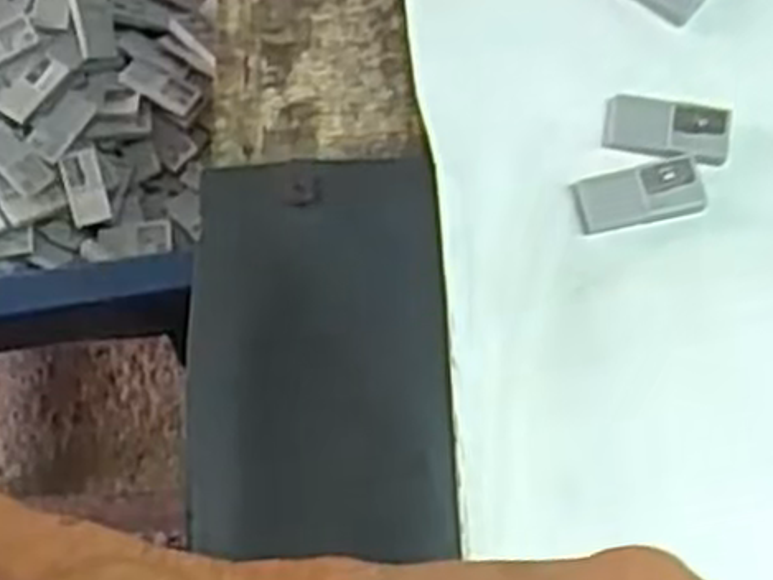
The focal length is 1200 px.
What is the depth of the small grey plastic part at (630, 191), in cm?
27.5
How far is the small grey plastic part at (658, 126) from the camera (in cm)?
27.9
